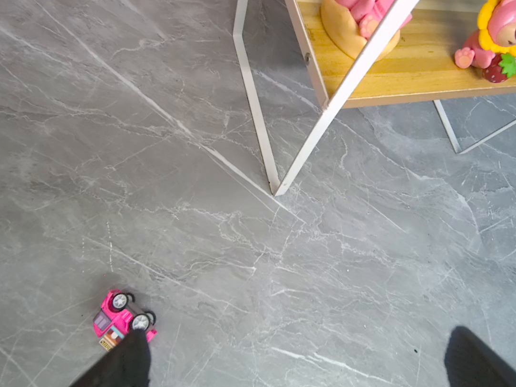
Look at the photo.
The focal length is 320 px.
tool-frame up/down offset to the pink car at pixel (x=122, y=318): 4.5 in down
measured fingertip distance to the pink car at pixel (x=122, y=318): 8.0 in
